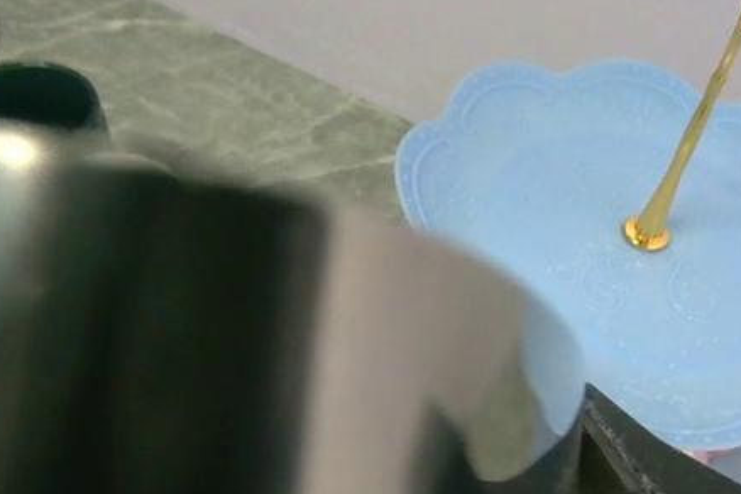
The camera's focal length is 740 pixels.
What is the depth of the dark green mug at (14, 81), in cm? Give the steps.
Actual span ~ 3.5 cm
Edge pixels: (14, 60), (14, 120)
Apparent span = 120 - 60 = 60 px
Depth = focal length * actual span / apparent span = 740 * 3.5 / 60 = 43.2 cm
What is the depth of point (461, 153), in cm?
23.5
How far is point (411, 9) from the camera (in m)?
0.503
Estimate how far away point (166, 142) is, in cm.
52.0
